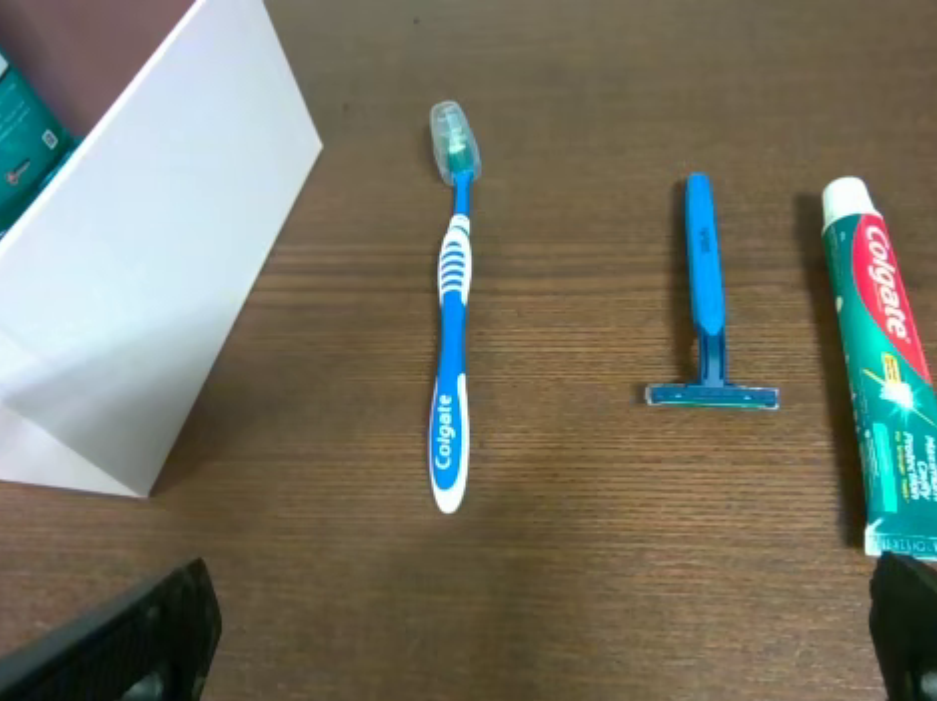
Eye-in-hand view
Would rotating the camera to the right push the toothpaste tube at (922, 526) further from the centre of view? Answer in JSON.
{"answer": "no"}
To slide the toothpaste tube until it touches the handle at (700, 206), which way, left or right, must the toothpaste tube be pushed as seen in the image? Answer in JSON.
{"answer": "left"}
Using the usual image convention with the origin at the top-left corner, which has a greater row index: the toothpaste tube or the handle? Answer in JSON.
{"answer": "the toothpaste tube"}
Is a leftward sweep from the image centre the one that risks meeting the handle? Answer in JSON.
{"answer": "no"}
